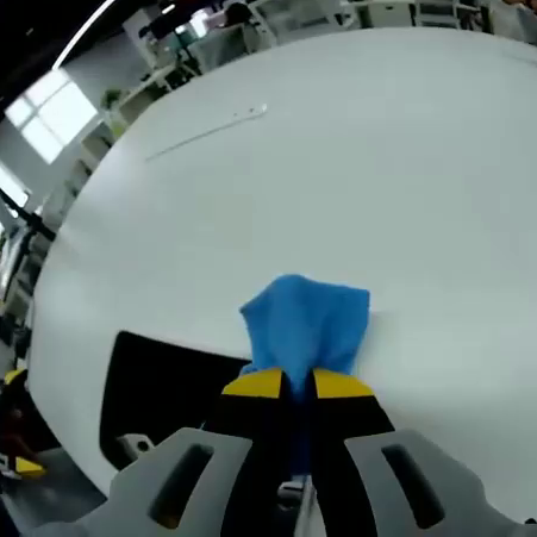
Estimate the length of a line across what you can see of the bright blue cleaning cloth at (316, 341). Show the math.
Physical span: about 5.7 cm
Edges: (246, 326), (356, 350)
Apparent span = sqrt((356 - 246)^2 + (350 - 326)^2) = 113 px
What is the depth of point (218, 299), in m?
0.21
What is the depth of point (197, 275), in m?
0.23
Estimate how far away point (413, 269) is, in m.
0.17
